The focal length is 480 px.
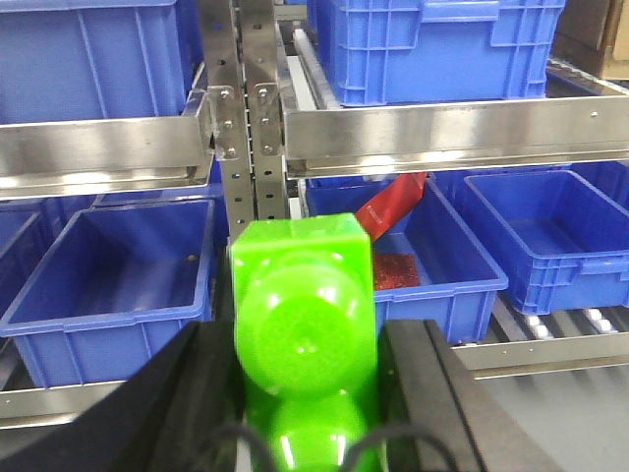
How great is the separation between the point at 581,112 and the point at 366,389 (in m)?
0.731

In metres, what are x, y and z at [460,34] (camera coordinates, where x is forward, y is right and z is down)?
(0.683, 0.222, -0.252)

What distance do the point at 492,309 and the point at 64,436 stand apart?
1095mm

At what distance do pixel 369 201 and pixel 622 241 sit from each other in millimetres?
597

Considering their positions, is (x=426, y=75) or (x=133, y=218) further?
(x=133, y=218)

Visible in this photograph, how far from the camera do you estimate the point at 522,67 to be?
2.360 feet

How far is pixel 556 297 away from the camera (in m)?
1.061

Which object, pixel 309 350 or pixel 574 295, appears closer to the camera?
pixel 309 350

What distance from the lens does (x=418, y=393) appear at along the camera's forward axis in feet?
0.274

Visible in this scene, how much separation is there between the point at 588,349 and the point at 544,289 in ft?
0.612

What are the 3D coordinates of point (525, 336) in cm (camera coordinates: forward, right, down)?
(106.8, 48.8, 26.4)

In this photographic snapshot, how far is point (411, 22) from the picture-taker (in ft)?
2.178

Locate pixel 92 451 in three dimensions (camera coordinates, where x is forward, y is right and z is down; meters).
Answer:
(0.067, -0.028, 0.032)

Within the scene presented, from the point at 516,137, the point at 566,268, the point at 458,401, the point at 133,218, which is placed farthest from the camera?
the point at 133,218

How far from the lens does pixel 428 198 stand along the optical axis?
126.7 centimetres

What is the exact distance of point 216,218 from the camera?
1.207m

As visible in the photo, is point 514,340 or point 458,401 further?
point 514,340

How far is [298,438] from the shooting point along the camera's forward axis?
0.315ft

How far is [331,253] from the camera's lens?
0.330 ft

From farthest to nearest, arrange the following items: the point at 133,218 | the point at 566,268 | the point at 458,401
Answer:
the point at 133,218 > the point at 566,268 > the point at 458,401

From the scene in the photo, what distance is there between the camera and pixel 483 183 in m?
1.324

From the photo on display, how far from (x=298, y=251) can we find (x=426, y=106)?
2.007 feet

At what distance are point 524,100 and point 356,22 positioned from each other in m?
0.256
